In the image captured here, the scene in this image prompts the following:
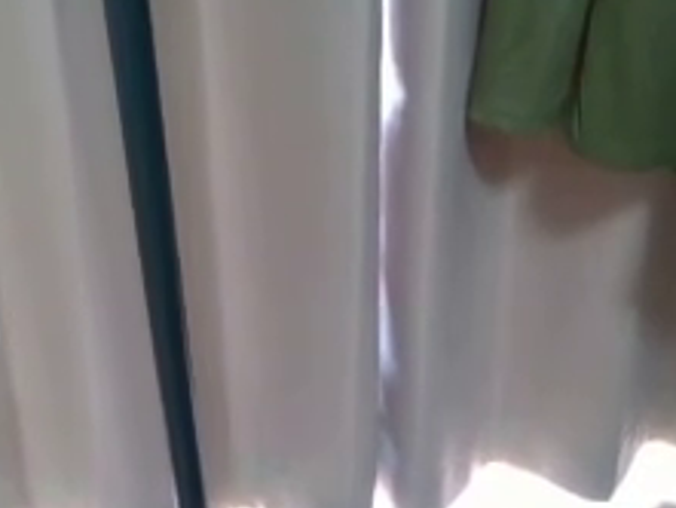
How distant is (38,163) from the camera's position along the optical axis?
0.716 metres

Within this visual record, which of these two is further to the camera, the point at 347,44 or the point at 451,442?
the point at 451,442

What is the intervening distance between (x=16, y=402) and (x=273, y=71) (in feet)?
1.218

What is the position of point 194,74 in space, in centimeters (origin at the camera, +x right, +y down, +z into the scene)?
(-10.7, -13.1, 75.3)

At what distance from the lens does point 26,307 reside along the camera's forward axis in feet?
2.624

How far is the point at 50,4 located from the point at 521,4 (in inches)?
12.12

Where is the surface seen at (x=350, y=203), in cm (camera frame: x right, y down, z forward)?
(0.8, -3.8, 77.3)

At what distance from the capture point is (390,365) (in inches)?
34.74

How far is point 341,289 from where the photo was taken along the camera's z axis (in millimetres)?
817

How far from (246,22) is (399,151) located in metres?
0.144

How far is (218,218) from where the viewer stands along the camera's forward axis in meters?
0.817

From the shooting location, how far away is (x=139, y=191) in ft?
1.796

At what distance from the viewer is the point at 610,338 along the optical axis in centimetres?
90.2

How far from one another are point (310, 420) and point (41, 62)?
40.3 cm

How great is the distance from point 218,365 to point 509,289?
264 mm

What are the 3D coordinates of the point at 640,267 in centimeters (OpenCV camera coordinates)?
(25.2, 1.2, 86.1)

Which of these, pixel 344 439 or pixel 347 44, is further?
pixel 344 439

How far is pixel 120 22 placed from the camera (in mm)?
497

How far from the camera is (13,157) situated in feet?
2.359

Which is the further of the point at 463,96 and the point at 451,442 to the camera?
the point at 451,442

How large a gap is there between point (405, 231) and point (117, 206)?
22.3 cm
